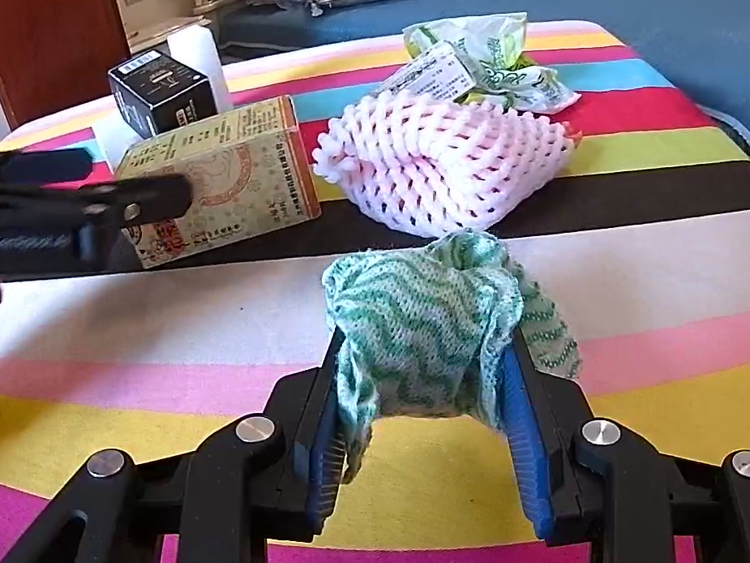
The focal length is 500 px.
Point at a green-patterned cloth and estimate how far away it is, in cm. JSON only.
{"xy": [428, 321], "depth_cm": 10.5}
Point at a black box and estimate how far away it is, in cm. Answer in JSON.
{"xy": [158, 94], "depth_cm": 24.3}
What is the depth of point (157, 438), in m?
0.146
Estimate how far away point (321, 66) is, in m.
0.461
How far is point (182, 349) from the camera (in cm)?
18.3
